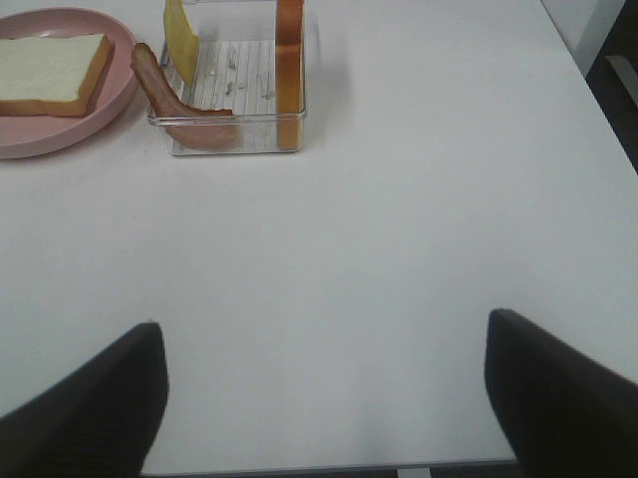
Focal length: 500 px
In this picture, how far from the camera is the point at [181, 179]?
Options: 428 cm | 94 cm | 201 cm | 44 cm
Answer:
44 cm
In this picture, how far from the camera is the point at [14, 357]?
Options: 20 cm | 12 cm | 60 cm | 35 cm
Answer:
35 cm
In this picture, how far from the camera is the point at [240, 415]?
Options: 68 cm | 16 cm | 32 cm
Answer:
32 cm
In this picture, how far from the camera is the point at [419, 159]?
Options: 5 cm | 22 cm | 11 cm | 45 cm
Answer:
45 cm
